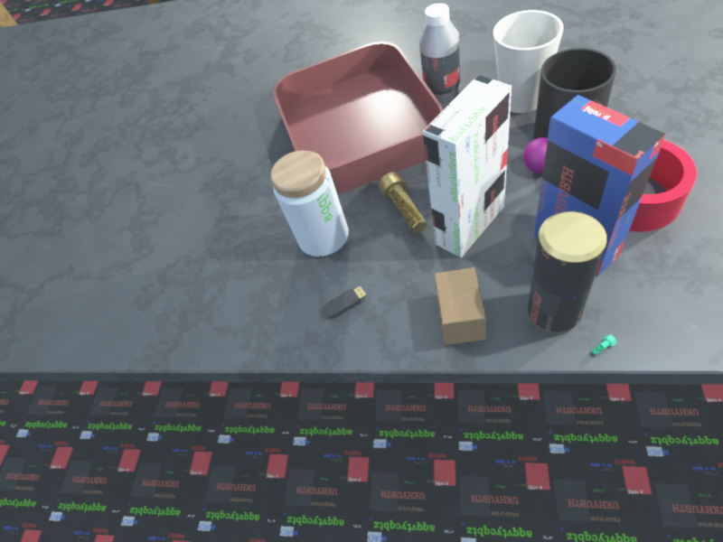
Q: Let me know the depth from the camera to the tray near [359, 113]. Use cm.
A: 77.1 centimetres
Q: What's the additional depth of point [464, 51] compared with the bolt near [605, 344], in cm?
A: 30.9 centimetres
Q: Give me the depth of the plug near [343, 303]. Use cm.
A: 58.3 centimetres
